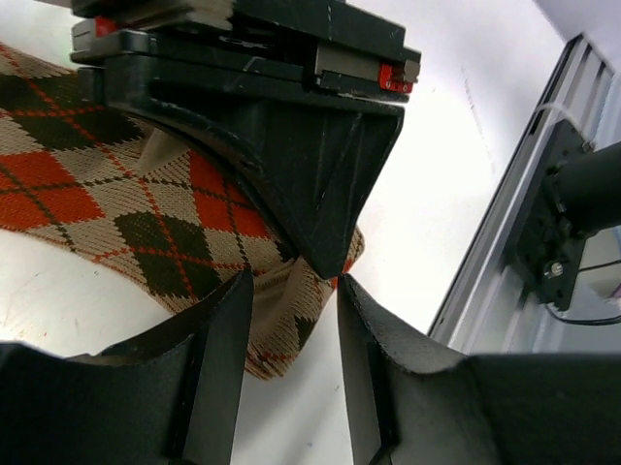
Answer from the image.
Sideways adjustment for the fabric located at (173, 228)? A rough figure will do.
Left by 0.05 m
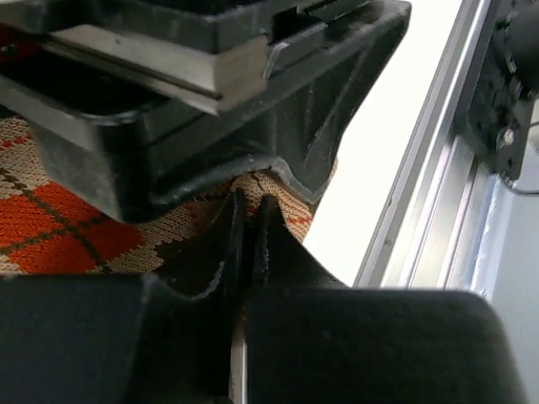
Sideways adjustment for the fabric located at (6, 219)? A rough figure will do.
Left by 0.07 m
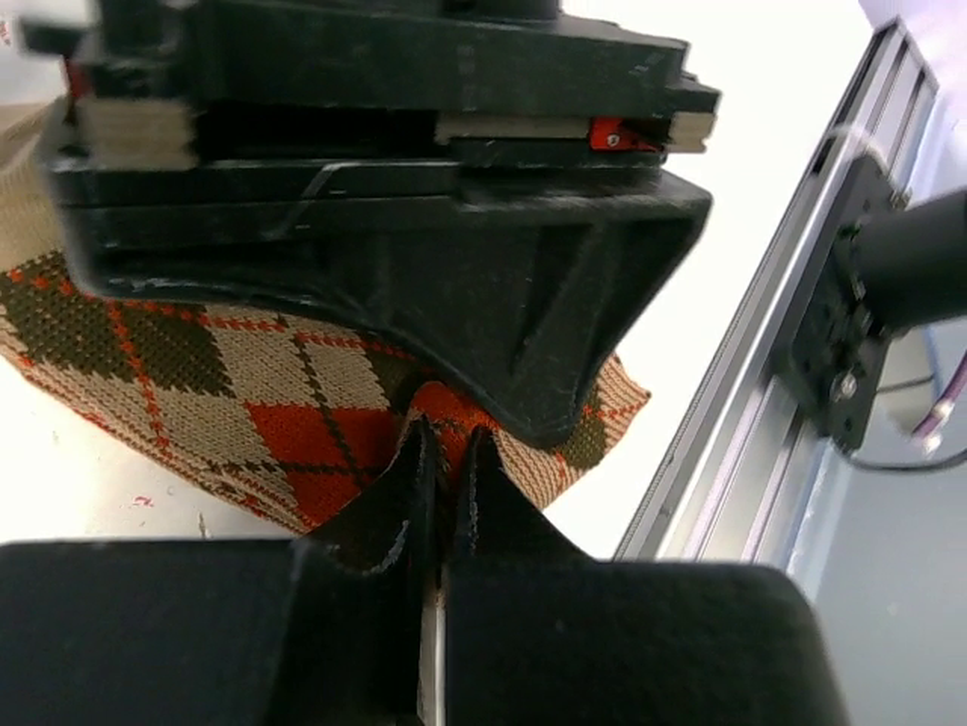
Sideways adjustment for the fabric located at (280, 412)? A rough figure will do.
Left by 0.04 m
